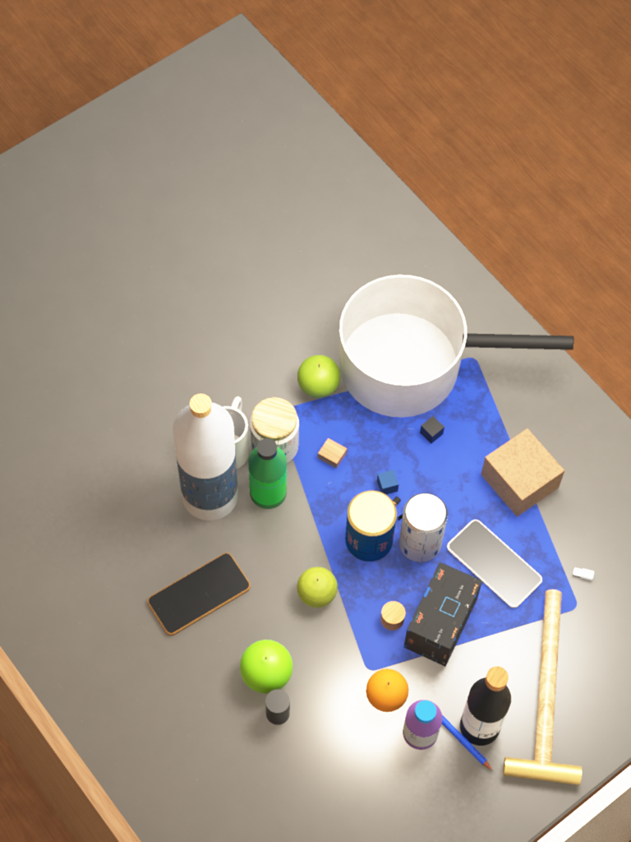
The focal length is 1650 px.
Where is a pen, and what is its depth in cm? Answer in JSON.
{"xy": [466, 743], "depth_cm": 241.3}
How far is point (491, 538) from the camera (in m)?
2.560
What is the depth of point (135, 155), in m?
2.888
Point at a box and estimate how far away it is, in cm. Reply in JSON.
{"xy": [442, 613], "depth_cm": 242.7}
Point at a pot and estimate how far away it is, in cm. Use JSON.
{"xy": [412, 344], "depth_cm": 271.9}
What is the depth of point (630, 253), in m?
3.574
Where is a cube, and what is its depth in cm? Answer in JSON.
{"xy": [431, 429], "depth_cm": 262.4}
